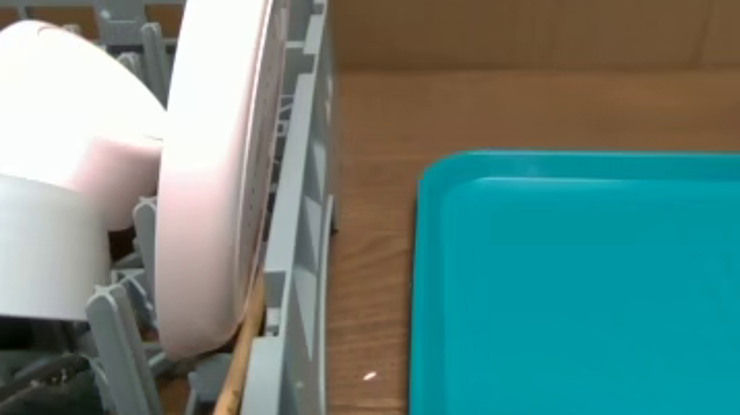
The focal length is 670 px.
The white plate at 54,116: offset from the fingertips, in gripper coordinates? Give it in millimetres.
Left 163 mm, down 42 mm, forward 202 mm
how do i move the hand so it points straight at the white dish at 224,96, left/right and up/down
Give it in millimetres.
Left 56 mm, up 4 mm
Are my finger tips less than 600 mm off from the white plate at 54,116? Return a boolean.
True
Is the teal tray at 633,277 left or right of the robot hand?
Right
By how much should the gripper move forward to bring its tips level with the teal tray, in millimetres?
232 mm
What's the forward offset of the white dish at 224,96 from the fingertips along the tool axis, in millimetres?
107 mm
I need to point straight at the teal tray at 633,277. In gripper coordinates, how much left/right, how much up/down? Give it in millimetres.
Right 115 mm, down 150 mm
